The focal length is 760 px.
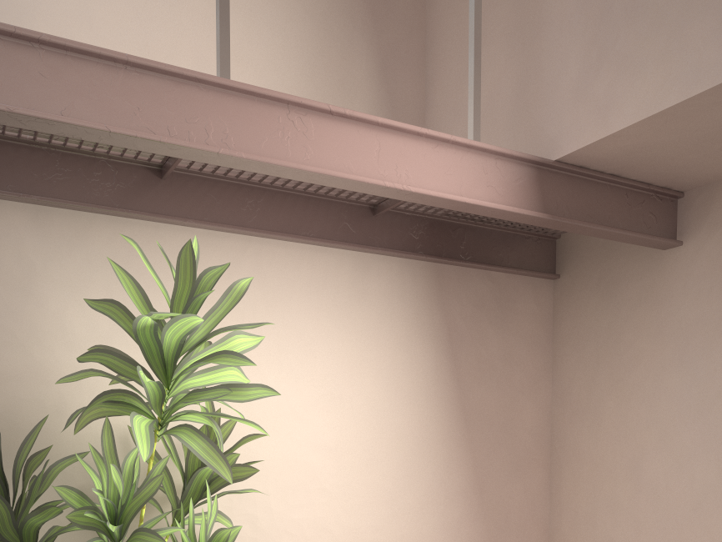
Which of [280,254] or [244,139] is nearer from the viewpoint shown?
[244,139]

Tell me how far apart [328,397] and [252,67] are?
4.31 ft

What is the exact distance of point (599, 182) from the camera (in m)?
3.00

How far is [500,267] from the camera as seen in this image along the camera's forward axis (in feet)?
11.7

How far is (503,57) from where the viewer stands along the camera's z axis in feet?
10.6

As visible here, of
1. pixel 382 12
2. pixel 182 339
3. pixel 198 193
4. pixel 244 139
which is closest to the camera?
pixel 182 339

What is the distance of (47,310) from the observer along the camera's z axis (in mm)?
2640

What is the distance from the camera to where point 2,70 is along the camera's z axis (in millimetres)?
2055

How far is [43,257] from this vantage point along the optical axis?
267 centimetres

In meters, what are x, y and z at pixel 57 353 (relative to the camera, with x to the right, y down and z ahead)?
(-1.03, 0.28, 2.62)

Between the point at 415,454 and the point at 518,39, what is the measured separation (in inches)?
64.5

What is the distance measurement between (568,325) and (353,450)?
125 cm

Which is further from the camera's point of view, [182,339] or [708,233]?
[708,233]

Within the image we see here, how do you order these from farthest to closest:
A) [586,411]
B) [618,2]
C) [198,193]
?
[586,411] > [198,193] > [618,2]

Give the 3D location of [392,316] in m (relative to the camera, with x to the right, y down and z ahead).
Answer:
(0.13, 0.19, 3.29)

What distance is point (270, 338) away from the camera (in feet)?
9.86

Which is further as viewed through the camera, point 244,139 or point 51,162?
point 51,162

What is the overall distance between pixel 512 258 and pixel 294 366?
48.0 inches

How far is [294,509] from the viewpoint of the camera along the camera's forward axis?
2905 millimetres

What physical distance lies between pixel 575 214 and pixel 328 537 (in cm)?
156

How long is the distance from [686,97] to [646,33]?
0.95 feet

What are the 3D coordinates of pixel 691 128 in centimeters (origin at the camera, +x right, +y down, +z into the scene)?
(105, -43, 260)

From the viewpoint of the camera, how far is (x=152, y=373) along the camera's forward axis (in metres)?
2.76
